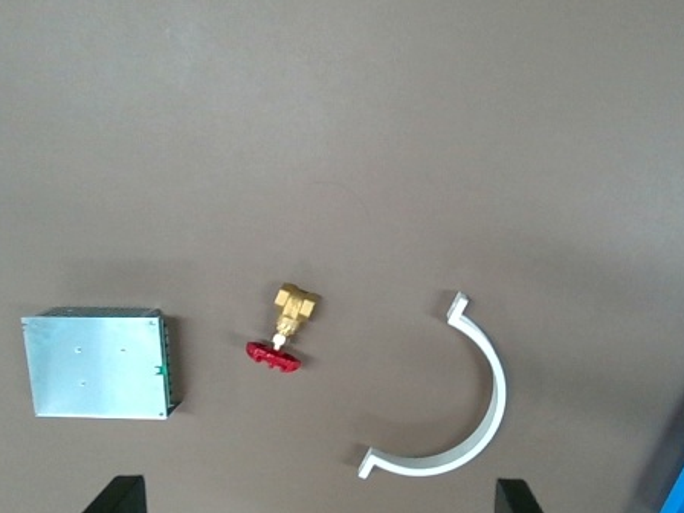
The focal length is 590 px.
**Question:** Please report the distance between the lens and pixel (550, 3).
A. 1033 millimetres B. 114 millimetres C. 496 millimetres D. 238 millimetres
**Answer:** C.

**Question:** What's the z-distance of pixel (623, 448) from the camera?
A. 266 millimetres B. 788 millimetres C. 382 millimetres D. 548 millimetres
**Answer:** D.

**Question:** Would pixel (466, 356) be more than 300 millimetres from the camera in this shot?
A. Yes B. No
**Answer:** A.

